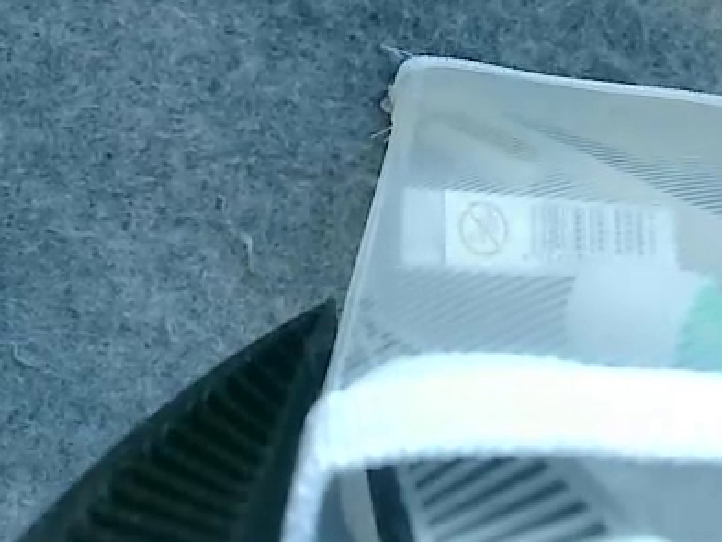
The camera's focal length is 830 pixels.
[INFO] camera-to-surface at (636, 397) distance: 10.0 centimetres
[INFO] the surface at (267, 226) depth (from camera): 26.5 centimetres
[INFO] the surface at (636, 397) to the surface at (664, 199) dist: 16.5 centimetres
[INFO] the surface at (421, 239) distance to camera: 24.3 centimetres
